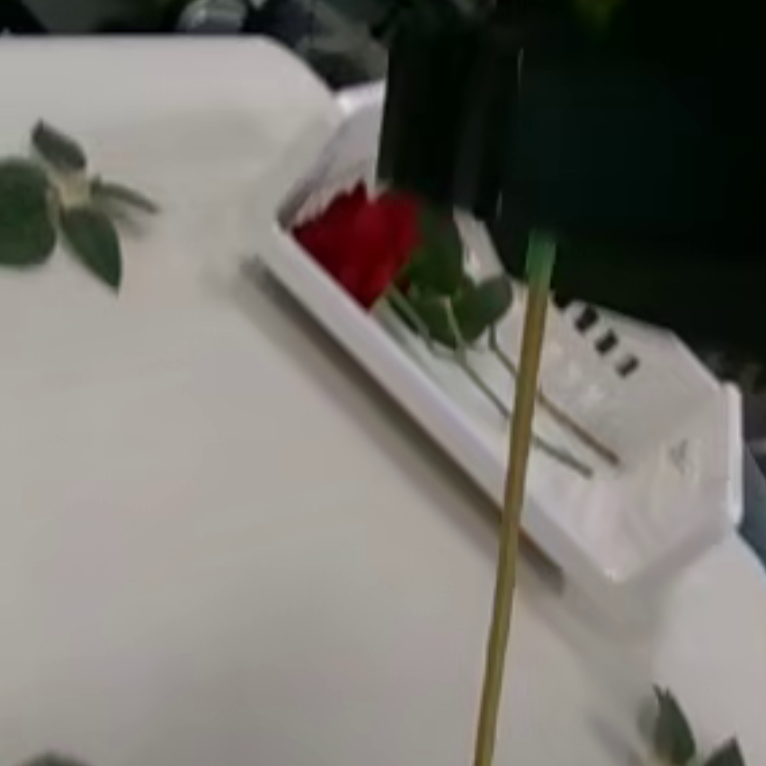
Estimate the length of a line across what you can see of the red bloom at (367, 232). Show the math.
True span: about 6.3 cm
Edge pixels: (336, 201), (402, 268)
Span in the image = sqrt((402 - 336)^2 + (268 - 201)^2) = 94 px
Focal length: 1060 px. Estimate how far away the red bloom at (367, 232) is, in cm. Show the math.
Depth = focal length * true span / span in the image = 1060 * 6.3 / 94 = 71.0 cm
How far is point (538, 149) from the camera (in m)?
0.163
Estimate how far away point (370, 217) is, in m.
0.686
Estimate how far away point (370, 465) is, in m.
0.653
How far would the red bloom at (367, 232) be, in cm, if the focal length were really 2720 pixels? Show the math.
Depth = focal length * true span / span in the image = 2720 * 6.3 / 94 = 182.3 cm
